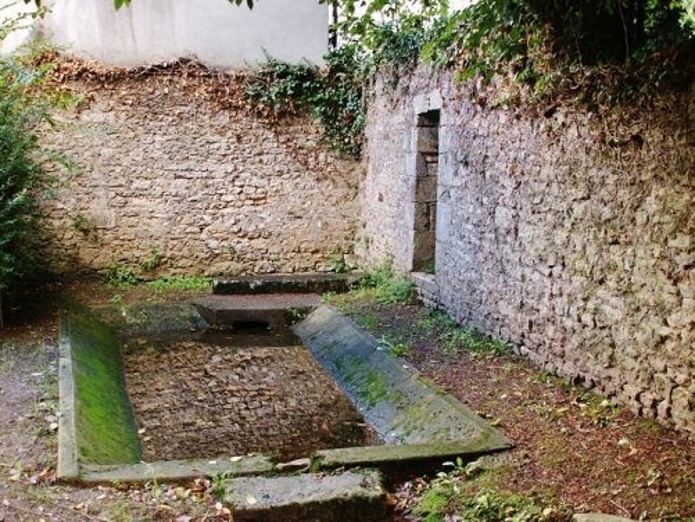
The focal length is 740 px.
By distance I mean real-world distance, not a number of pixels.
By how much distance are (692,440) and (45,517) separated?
3632 millimetres

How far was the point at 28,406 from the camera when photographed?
503 cm

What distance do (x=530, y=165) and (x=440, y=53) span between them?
1871 millimetres

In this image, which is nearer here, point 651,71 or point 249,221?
point 651,71

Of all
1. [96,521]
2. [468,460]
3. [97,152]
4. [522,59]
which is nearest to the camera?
[96,521]

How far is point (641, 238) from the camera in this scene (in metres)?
4.94

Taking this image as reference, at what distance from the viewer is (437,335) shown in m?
7.18

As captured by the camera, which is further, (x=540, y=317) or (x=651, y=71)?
(x=540, y=317)

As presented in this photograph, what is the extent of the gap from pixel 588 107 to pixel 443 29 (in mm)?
2428

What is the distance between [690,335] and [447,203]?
3.66m

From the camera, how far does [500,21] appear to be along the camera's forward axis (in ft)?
19.1

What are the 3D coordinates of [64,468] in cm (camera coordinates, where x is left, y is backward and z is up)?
(156, -400, -115)

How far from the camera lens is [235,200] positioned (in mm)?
10414

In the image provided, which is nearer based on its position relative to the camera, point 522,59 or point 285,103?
point 522,59

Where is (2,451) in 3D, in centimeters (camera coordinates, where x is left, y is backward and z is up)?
(206, -429, -114)

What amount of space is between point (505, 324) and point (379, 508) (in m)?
3.19

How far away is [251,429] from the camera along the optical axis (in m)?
5.53

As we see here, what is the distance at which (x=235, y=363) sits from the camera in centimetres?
740

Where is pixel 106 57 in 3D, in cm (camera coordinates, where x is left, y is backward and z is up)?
(330, -995, 278)

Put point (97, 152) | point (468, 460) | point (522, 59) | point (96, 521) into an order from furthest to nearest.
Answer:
point (97, 152), point (522, 59), point (468, 460), point (96, 521)

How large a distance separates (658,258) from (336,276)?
568cm

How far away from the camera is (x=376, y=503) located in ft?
12.6

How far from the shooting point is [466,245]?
24.5 feet
